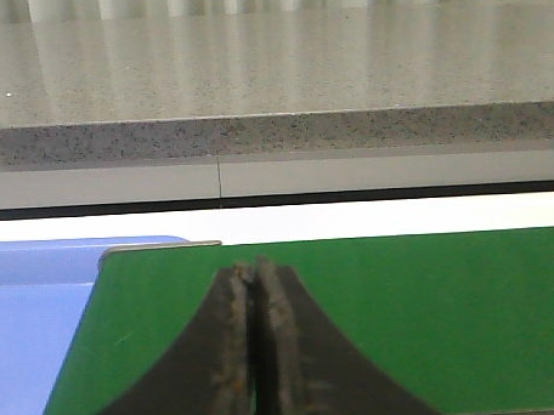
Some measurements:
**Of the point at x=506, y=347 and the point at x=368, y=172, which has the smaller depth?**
I'd say the point at x=506, y=347.

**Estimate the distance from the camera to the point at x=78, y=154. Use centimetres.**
The camera is 55.6 cm from the point at x=78, y=154.

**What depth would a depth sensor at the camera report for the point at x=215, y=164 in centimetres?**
Estimated at 57.5 cm.

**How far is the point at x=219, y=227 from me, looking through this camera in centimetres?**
The depth is 55.3 cm.

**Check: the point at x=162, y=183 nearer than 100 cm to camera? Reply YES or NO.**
YES

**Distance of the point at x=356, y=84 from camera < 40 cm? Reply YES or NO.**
NO

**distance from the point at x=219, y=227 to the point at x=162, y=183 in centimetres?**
They're about 7.9 cm apart.

